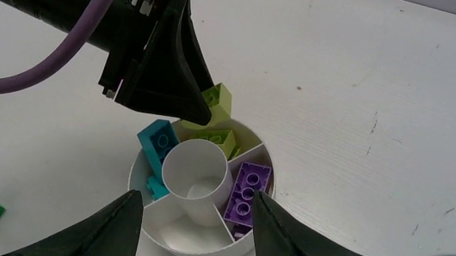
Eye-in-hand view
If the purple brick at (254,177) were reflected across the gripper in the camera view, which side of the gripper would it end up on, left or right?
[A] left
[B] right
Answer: A
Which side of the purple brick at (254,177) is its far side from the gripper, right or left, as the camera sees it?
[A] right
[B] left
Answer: A
